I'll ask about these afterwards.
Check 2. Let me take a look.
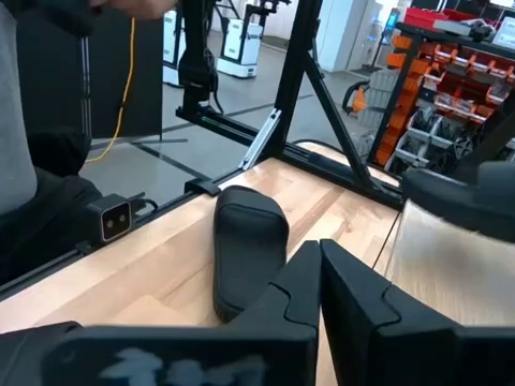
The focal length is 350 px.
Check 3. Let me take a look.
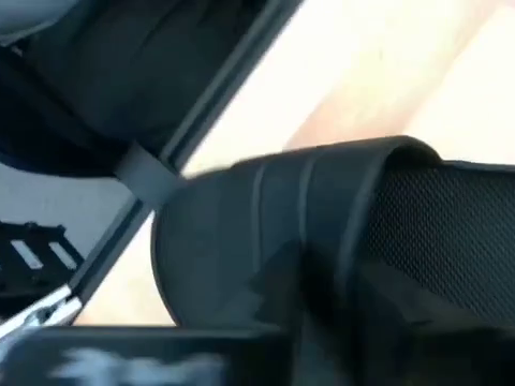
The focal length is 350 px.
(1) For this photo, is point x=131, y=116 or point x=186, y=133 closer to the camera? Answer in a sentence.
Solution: It's point x=186, y=133.
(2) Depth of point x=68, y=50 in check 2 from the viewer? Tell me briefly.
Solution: 1901 millimeters from the camera.
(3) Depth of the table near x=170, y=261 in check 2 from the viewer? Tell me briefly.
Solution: 430 millimeters.
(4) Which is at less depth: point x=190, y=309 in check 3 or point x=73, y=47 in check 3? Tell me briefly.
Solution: Looks like point x=190, y=309 in check 3.
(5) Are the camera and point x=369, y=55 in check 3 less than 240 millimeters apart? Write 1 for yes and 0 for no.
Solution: 1
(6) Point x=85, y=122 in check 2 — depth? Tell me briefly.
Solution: About 2115 millimeters from the camera.
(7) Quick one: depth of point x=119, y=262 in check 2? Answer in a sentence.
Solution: It's about 413 millimeters away.
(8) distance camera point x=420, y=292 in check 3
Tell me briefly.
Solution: Estimated at 68 millimeters.
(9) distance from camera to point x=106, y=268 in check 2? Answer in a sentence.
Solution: I'd say 402 millimeters.
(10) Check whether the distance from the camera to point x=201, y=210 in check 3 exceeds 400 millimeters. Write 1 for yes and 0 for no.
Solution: 0
